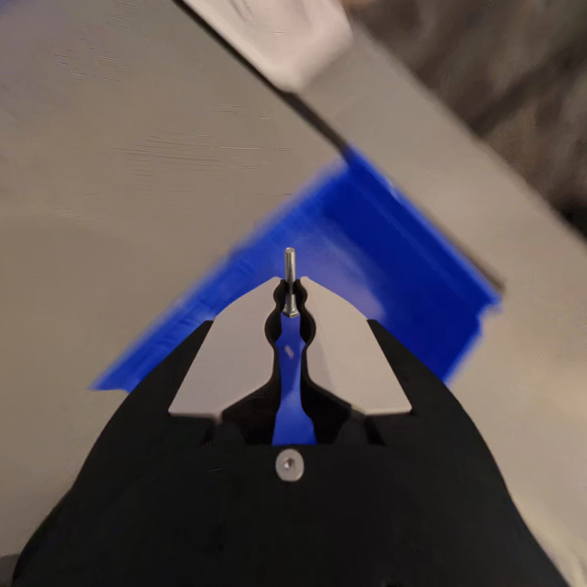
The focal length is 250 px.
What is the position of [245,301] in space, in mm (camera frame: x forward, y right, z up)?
(107, -21, -3)

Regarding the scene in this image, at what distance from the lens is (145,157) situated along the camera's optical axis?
28.6 cm

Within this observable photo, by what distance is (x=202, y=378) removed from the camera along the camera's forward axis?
7.3 centimetres

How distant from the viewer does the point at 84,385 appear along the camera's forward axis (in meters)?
0.25

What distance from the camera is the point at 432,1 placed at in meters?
1.36

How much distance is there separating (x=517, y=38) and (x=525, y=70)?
0.689 feet

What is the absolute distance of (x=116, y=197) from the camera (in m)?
0.28

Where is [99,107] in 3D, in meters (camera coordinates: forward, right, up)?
(0.282, -0.222, 0.213)

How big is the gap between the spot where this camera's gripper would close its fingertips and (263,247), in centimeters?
8.9

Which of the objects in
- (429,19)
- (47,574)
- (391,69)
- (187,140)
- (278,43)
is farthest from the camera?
(429,19)

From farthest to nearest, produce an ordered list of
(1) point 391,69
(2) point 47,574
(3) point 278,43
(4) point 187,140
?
(1) point 391,69
(3) point 278,43
(4) point 187,140
(2) point 47,574

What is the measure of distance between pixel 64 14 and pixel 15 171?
0.652ft

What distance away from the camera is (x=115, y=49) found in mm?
293

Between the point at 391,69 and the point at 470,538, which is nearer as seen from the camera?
the point at 470,538

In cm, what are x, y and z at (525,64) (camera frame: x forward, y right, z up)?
(143.5, 135.1, 133.3)

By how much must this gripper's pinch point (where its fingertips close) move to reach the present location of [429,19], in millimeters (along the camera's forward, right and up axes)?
(1192, 741, 1480)

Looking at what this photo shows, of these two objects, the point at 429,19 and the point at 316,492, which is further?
the point at 429,19

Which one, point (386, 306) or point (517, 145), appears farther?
point (517, 145)

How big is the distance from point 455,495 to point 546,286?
496mm

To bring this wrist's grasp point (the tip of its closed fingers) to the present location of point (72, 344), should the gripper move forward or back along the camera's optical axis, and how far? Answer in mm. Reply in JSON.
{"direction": "forward", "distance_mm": 109}

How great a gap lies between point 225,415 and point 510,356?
44.8 cm

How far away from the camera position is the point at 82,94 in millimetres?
280

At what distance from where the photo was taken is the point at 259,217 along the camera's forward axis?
1.002ft

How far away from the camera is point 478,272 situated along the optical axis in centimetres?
36.0

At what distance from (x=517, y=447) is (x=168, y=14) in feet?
2.56

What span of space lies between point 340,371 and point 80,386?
0.30 m

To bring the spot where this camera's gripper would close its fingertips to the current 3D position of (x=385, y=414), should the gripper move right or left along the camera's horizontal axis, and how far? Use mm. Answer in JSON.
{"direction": "right", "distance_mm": 25}
